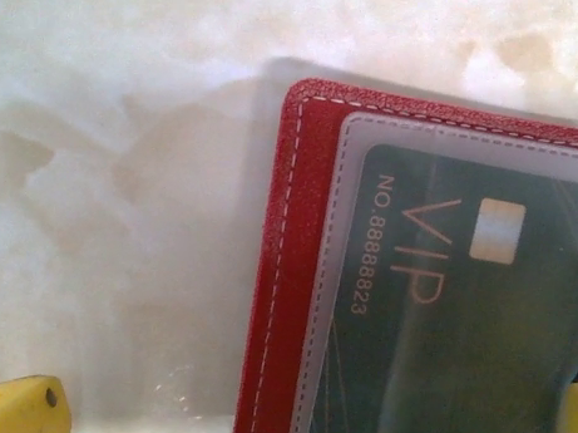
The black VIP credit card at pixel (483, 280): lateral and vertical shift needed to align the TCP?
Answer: Right 1.2 inches and up 0.9 inches.
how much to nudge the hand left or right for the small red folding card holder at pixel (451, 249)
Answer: Right 1.0 inches.
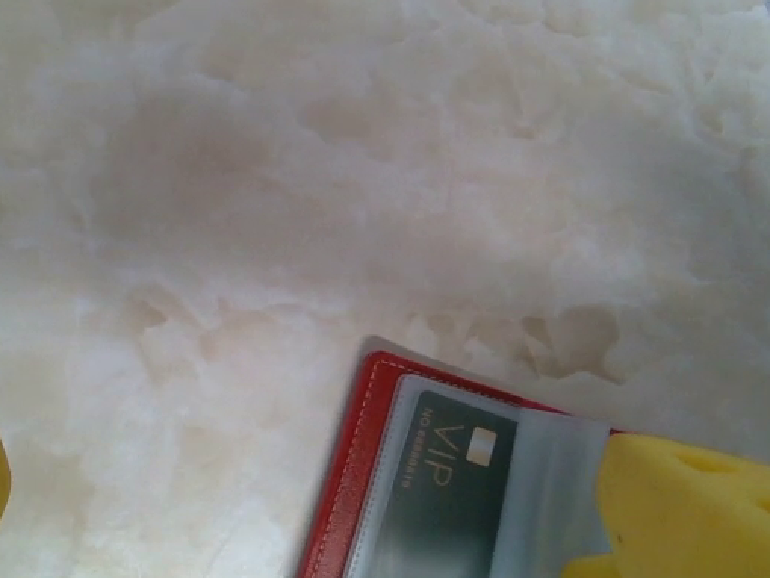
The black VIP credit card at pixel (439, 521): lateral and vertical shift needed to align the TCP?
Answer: Right 1.7 inches and down 3.4 inches.
